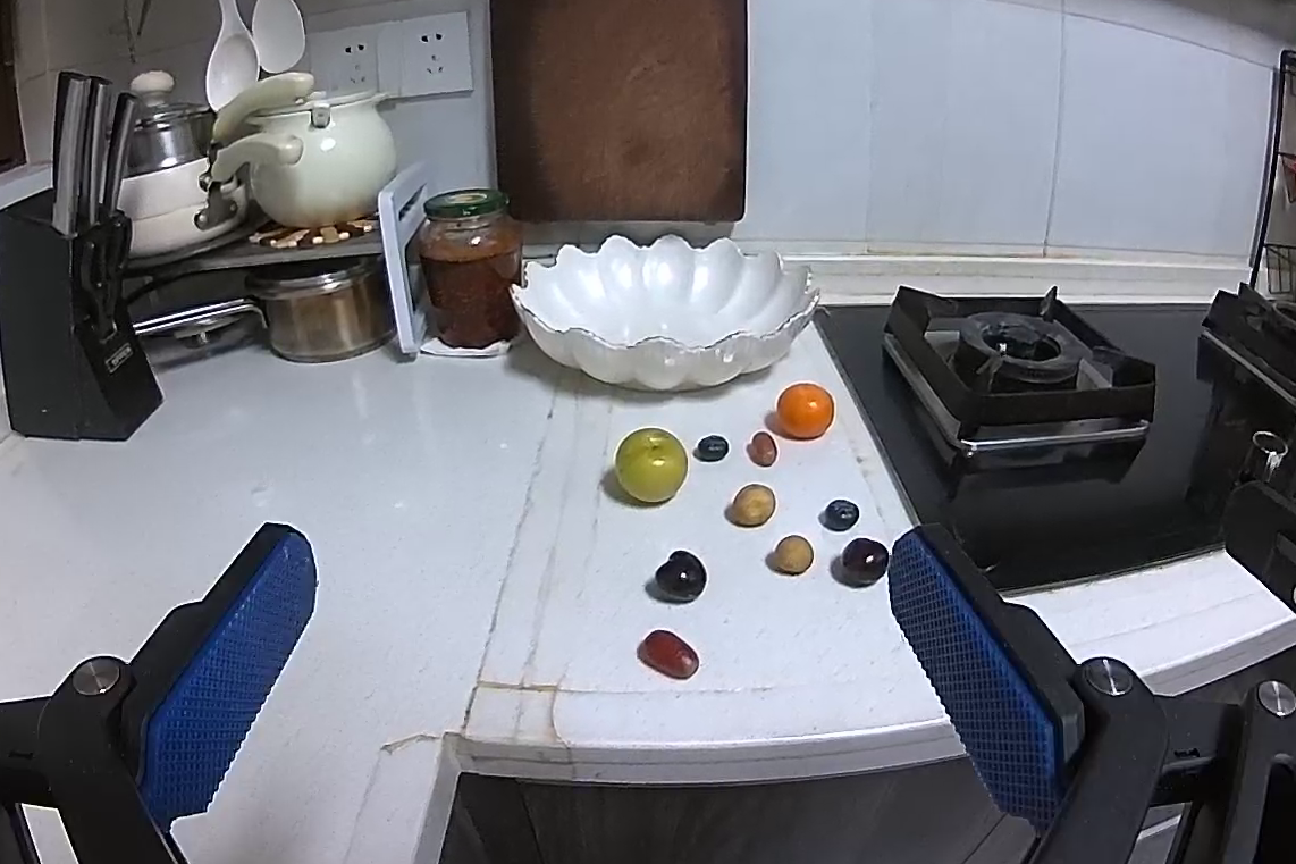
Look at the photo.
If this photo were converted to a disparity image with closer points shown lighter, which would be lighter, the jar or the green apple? the green apple
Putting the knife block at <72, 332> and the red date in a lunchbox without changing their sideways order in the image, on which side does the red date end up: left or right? right
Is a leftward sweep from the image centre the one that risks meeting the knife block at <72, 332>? yes
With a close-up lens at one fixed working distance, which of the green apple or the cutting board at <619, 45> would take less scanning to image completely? the green apple
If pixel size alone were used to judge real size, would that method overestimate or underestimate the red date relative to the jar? overestimate
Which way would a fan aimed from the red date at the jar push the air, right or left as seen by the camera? left
